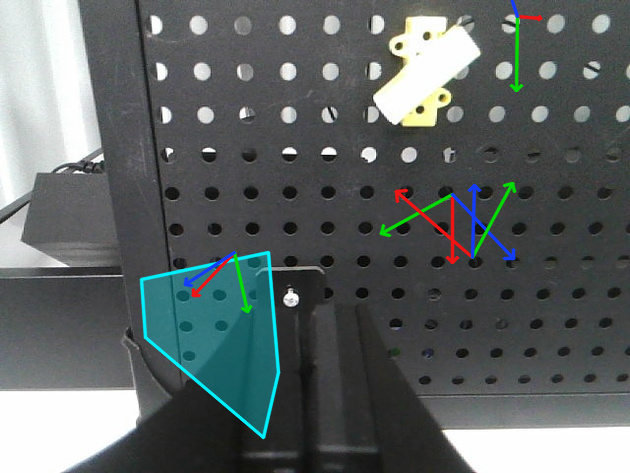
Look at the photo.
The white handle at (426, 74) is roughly 0.014 m across.
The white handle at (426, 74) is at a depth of 0.164 m.
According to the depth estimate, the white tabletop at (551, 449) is 0.235 m from the camera.
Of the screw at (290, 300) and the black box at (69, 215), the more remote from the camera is the black box.
